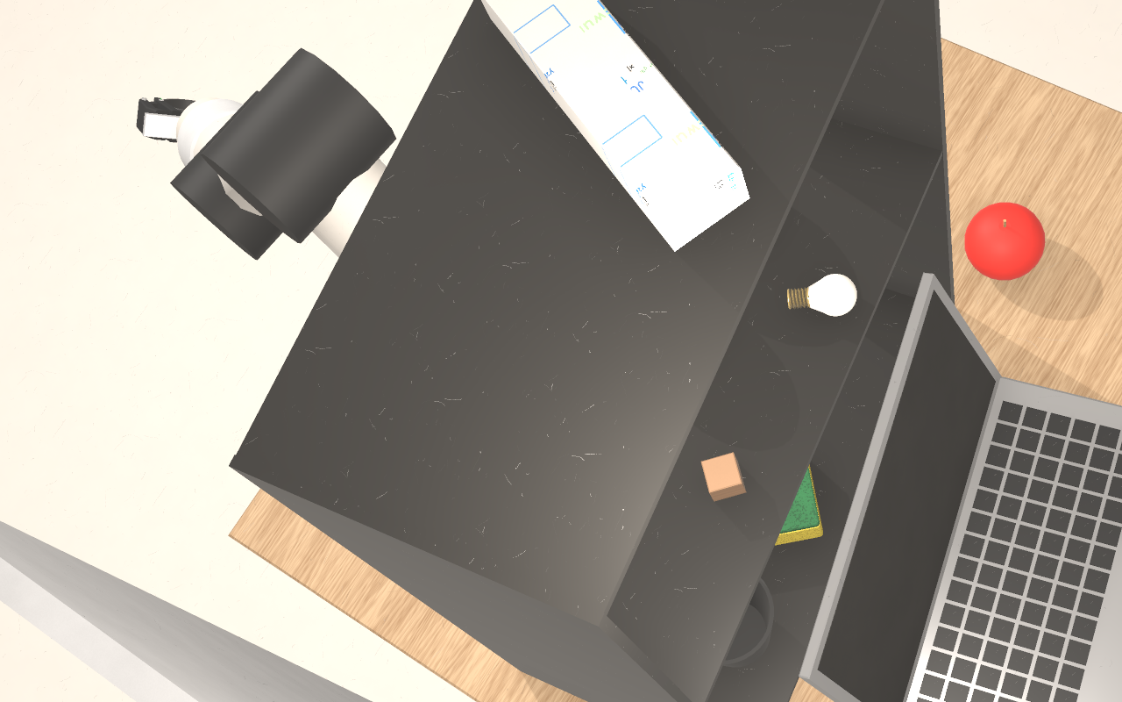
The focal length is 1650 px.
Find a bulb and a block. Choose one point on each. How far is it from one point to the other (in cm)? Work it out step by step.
Bulb: at (826, 296), depth ≈ 106.7 cm
Block: at (723, 476), depth ≈ 104.4 cm
Gap across the image ≈ 13.4 cm
Depth gap = 106.7 - 104.4 = 2.3 cm
Distance = √(gap across the image² + depth gap²) = √(13.4² + 2.3²) = 13.6 cm
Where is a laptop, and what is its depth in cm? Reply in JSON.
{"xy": [976, 537], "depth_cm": 128.9}
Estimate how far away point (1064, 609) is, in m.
1.255
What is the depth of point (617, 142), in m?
0.808
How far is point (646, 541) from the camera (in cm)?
106.3
